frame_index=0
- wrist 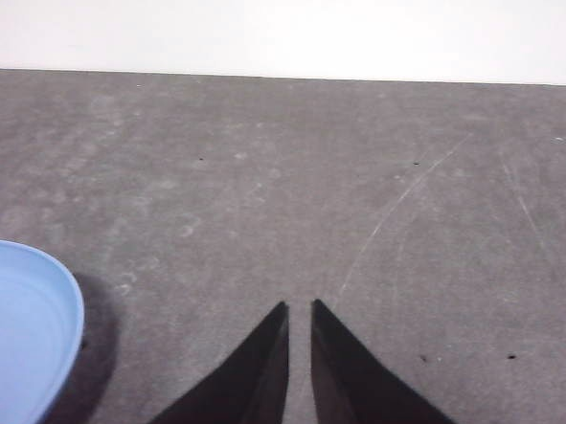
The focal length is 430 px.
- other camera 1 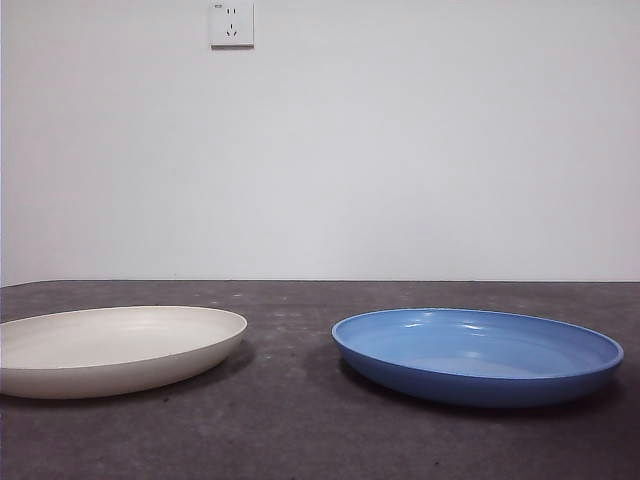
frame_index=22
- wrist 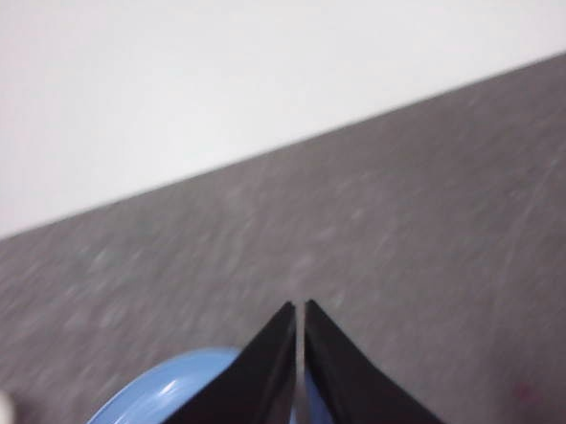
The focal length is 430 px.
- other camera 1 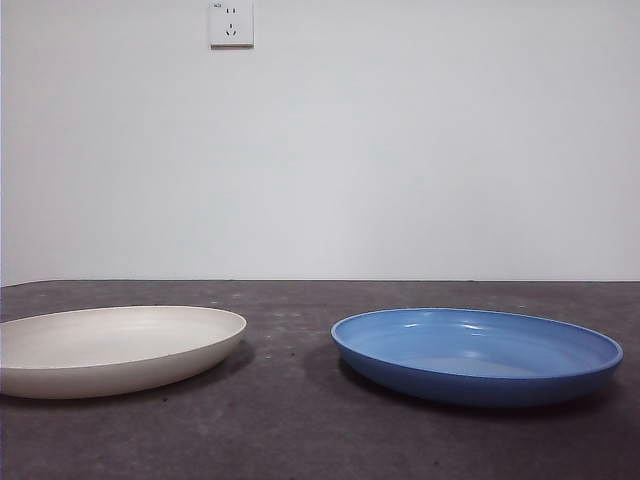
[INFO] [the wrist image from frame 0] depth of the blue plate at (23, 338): 9.9 in
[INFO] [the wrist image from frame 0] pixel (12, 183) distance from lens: 15.8 in
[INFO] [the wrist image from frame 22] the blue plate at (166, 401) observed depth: 14.5 in
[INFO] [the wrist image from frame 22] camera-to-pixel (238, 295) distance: 18.2 in
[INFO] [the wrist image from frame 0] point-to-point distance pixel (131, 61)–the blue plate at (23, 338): 20.8 in
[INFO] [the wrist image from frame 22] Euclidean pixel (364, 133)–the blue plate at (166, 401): 18.8 in
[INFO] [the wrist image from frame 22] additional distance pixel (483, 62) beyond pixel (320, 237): 6.1 in
